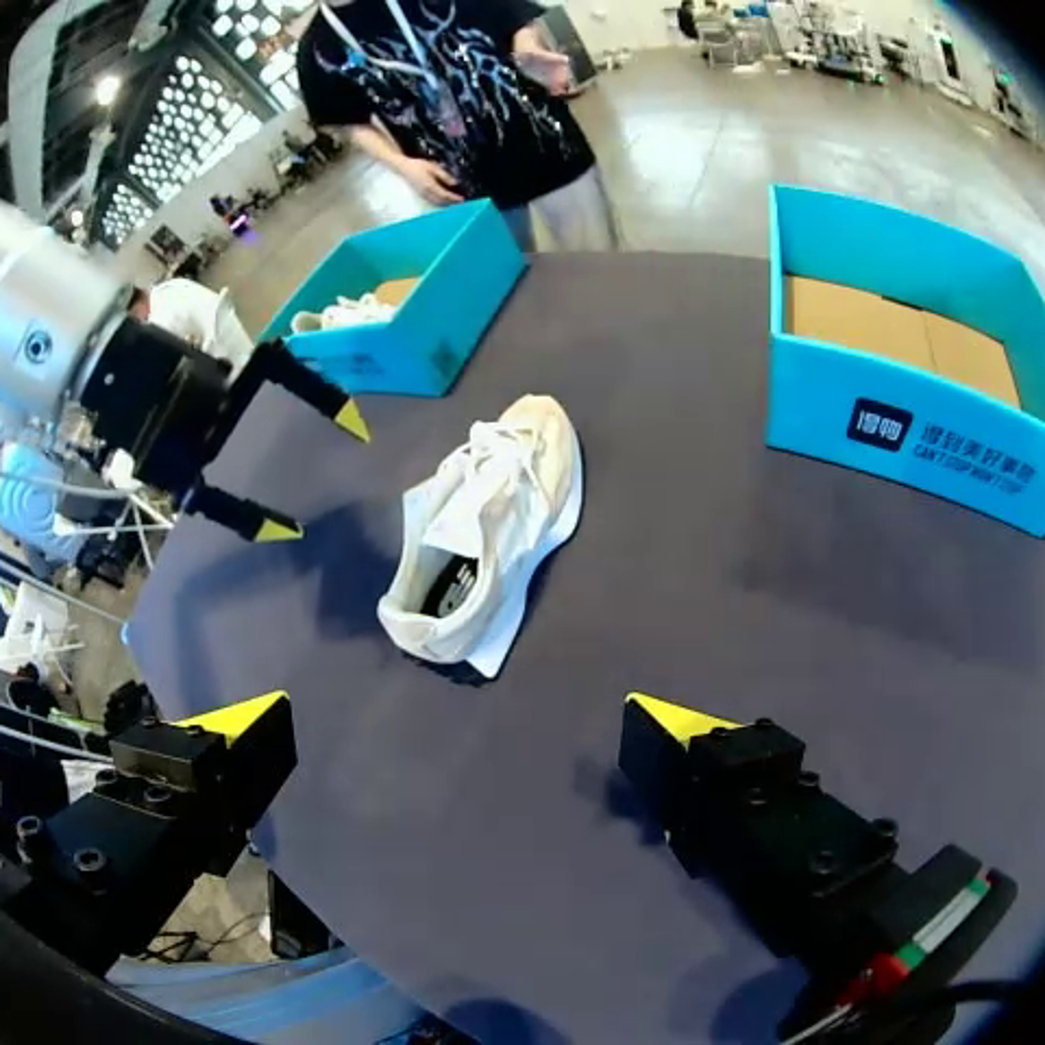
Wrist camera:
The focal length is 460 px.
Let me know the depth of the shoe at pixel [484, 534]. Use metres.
0.351 m
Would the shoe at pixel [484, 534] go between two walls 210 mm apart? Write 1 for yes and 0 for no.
1
